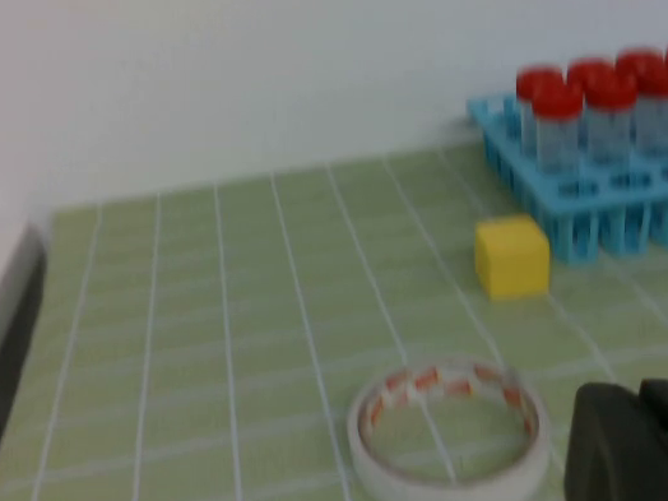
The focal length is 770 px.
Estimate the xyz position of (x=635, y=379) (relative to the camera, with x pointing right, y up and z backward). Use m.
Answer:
(0.160, -0.069, -0.416)

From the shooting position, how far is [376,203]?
64.7 centimetres

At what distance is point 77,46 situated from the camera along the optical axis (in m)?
0.642

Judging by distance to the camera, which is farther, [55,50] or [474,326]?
[55,50]

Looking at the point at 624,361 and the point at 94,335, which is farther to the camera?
the point at 94,335

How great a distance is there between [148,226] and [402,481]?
1.264 feet

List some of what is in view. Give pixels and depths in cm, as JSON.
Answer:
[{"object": "tape roll", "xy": [448, 439], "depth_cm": 39.4}]

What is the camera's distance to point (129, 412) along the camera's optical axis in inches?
17.47

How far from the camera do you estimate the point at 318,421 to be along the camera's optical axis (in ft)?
1.370

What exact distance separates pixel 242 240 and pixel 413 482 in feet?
1.024

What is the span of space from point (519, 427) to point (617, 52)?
0.435 meters

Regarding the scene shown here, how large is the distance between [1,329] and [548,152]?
418mm

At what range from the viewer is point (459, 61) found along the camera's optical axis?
0.688 m

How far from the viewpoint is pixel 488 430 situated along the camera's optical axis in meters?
0.396

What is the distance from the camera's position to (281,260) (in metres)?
0.580

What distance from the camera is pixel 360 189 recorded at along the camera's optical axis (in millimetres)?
676

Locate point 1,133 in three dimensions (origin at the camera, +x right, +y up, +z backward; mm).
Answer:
(-285, 101, -671)

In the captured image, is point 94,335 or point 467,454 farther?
point 94,335
